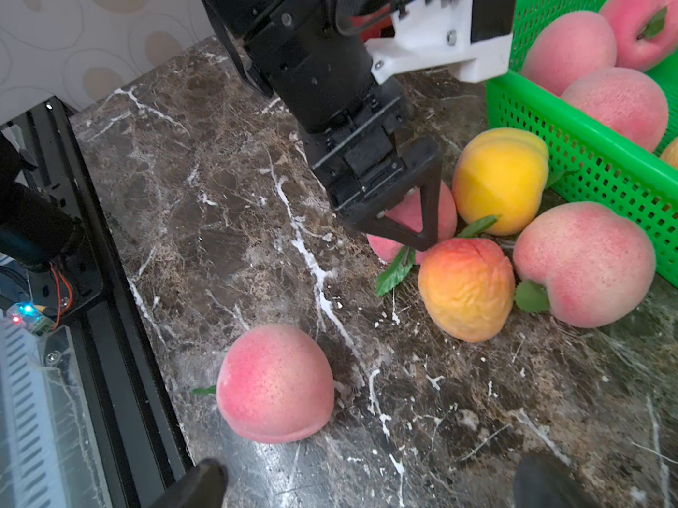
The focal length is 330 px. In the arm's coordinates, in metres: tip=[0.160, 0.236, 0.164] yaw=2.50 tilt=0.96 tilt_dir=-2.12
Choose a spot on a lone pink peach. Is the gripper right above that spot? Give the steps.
Lone pink peach: pixel (276, 383)
Going straight down, the gripper lands at: (401, 472)
Gap right in the picture ≈ -0.072 m
Gap up in the picture ≈ 0.045 m
Picture right, in the arm's axes = (cos(yaw), sin(yaw)) = (cos(2.50), sin(2.50)) = (-0.801, 0.598)
Picture up, in the arm's axes = (-sin(yaw), cos(yaw)) = (-0.598, -0.801)
Move = gap right × picture right + gap up × picture up = -0.072 × (-0.801, 0.598) + 0.045 × (-0.598, -0.801) = (0.031, -0.079) m
Target = tip + move = (0.160, 0.236) + (0.031, -0.079) = (0.191, 0.157) m
Length of the move = √(0.031² + (-0.079)²) = 0.085 m
Lined up (within 0.02 m)? 0.085 ≥ 0.02, so no
